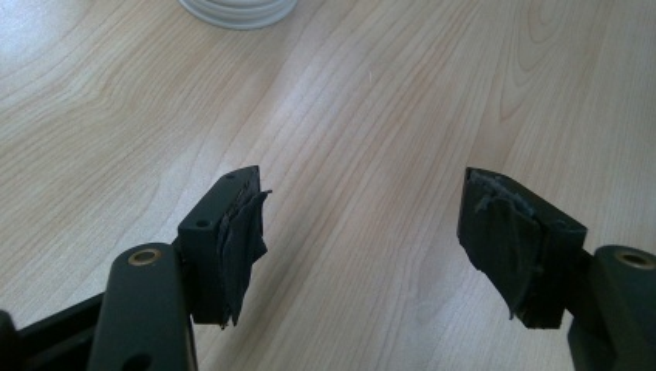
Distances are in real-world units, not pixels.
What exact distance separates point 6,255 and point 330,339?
127mm

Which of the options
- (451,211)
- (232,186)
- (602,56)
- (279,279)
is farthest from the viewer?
(602,56)

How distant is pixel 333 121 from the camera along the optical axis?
0.17 m

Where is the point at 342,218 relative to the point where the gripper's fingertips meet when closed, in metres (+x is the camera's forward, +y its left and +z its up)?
(0.043, 0.003, -0.008)

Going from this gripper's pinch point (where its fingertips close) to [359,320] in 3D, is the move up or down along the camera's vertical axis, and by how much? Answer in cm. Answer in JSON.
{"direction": "down", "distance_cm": 5.0}

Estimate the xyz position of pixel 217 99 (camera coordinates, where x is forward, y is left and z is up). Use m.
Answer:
(0.164, 0.054, 0.042)

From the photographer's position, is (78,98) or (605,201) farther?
(605,201)

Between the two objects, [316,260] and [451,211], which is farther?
[451,211]

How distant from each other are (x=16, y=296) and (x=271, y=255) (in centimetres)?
9.2

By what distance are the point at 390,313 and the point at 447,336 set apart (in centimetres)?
2.8

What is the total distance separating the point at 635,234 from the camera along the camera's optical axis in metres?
0.19

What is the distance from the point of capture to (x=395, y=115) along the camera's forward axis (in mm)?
183

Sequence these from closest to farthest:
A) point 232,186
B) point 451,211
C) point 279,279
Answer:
1. point 232,186
2. point 279,279
3. point 451,211

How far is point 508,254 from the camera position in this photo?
81mm

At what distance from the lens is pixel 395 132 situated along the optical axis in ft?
0.59

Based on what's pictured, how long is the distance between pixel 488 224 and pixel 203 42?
6.31 inches

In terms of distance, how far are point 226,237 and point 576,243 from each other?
0.07 meters

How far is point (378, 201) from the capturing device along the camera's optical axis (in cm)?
16.3

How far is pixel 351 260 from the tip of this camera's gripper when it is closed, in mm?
46

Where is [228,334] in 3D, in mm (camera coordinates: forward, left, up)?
(131, 39, -58)

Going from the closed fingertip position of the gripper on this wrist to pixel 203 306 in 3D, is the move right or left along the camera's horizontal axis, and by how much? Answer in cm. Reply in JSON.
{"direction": "left", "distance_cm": 3.7}

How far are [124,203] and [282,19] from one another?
12.6 cm

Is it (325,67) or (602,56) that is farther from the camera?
(602,56)

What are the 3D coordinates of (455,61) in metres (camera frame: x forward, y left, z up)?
(0.205, -0.078, 0.077)

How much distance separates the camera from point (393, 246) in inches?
6.19

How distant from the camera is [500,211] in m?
0.09

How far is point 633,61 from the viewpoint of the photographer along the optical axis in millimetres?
242
